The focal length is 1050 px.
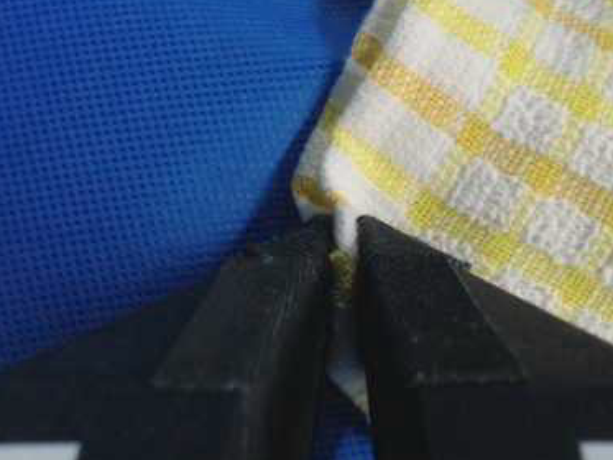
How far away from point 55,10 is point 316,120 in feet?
0.15

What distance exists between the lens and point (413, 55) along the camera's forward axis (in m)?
0.17

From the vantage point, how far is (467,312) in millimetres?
102

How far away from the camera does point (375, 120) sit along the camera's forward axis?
0.17m

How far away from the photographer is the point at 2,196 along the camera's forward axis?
150 mm

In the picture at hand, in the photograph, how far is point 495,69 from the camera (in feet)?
0.58

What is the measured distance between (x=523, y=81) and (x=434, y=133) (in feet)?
0.06

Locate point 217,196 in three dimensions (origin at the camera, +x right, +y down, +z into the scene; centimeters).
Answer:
(-1.3, -0.5, 15.3)

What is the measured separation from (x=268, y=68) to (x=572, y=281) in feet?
0.20

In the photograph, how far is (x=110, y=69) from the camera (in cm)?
15.5

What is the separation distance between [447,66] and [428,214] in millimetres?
26

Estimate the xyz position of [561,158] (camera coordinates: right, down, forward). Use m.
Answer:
(0.042, -0.012, 0.173)

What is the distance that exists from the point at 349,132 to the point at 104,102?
0.133 ft

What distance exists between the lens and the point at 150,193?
0.494 feet

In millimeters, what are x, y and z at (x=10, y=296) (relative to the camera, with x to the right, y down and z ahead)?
(-41, 9, 146)

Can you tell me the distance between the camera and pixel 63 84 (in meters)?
0.15

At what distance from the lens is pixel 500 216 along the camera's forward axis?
171 mm
